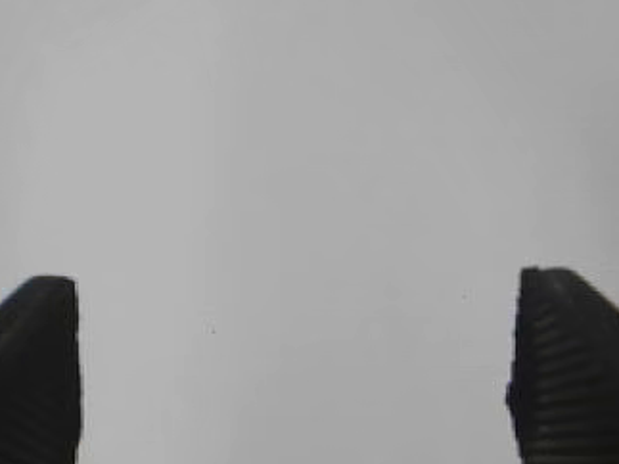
What's the camera's distance to point 71,135?
=> 41.3cm
Work out how far point 232,6 is from the camera's viewpoint.
=> 45.9cm
What is the depth value of point 230,27?
=> 45.2cm
